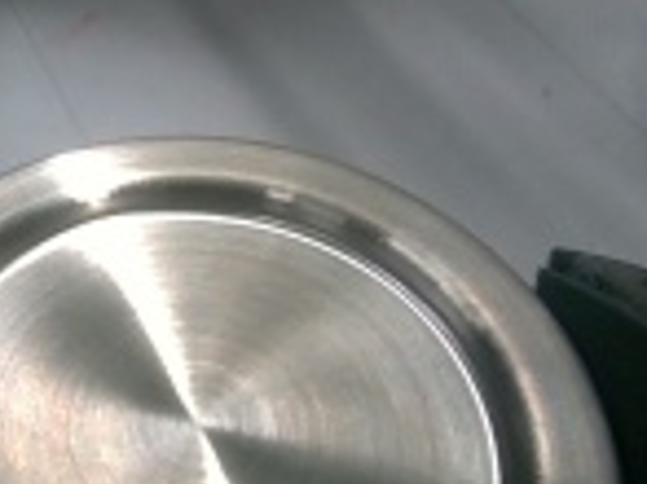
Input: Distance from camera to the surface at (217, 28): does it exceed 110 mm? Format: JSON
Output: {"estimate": true}
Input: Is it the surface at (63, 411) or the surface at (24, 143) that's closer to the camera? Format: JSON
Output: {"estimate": "surface at (63, 411)"}
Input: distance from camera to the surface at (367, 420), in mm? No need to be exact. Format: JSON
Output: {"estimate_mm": 78}
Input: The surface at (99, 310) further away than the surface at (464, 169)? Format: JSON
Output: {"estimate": false}
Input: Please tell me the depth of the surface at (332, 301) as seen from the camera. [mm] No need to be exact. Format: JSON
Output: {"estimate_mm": 83}
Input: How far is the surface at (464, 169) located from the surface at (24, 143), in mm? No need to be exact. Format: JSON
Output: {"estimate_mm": 79}
